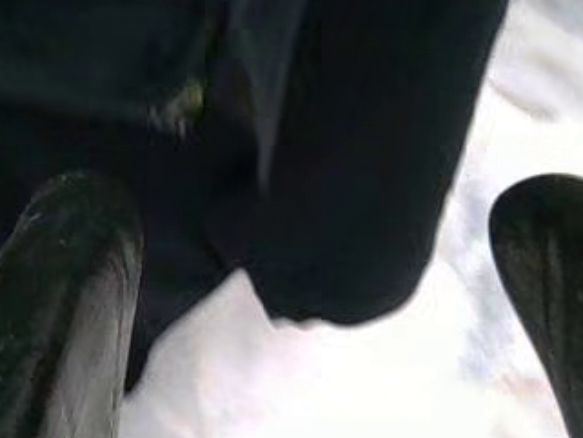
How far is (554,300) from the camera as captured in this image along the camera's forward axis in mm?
92

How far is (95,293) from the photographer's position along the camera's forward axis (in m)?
0.070

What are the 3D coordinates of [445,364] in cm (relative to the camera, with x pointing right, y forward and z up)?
(15.8, 77.9, -15.1)

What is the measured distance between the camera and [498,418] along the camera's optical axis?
2.504 feet

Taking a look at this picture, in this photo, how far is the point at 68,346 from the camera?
6.2cm

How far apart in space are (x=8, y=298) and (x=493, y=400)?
2.505 ft

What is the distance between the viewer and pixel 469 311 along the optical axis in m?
0.810

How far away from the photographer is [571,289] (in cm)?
8.8

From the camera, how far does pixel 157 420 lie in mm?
710

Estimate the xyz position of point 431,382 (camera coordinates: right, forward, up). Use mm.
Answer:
(141, 769, -168)

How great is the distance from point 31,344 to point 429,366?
0.749 meters

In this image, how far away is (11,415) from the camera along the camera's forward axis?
0.055 metres

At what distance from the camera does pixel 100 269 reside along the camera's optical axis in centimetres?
7.2

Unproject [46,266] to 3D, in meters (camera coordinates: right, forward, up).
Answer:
(-0.024, 0.068, -0.005)
